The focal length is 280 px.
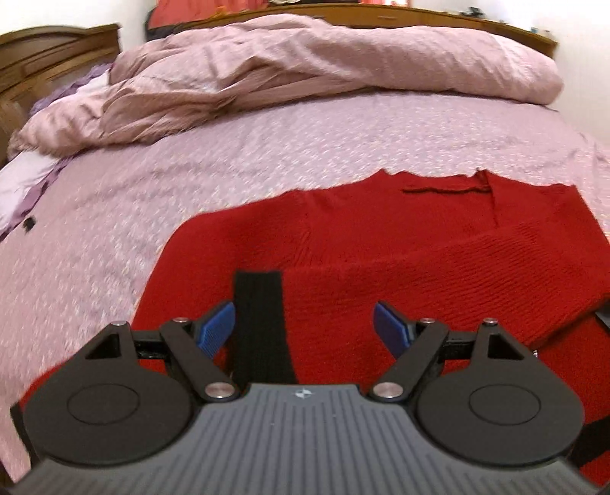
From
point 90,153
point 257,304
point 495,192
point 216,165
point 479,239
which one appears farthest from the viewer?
point 90,153

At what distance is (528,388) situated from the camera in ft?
0.158

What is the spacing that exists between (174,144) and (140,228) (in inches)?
10.14

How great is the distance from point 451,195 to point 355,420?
0.307 m

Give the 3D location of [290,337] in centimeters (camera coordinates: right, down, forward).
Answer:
(-1.0, 6.7, 18.7)

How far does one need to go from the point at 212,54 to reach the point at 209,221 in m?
0.554

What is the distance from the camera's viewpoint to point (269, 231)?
0.260 meters

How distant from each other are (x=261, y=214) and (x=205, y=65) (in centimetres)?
50.4

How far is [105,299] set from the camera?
235 mm

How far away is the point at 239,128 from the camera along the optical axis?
514 mm

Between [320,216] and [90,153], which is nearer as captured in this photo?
[320,216]

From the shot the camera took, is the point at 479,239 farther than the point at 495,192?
No

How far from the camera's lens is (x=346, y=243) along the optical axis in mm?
256

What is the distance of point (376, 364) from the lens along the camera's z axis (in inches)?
6.74

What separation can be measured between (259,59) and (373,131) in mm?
285

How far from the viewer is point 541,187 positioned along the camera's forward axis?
0.284m

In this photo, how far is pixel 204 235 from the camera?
21.9 centimetres

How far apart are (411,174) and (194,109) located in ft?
1.583

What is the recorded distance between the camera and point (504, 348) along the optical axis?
0.244 feet

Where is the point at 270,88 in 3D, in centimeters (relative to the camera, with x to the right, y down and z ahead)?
(-7.5, -32.4, 55.1)

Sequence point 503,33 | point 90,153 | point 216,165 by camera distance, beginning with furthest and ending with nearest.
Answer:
point 503,33, point 90,153, point 216,165

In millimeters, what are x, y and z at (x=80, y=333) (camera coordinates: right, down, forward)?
(-220, 92, 203)

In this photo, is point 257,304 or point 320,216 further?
point 320,216
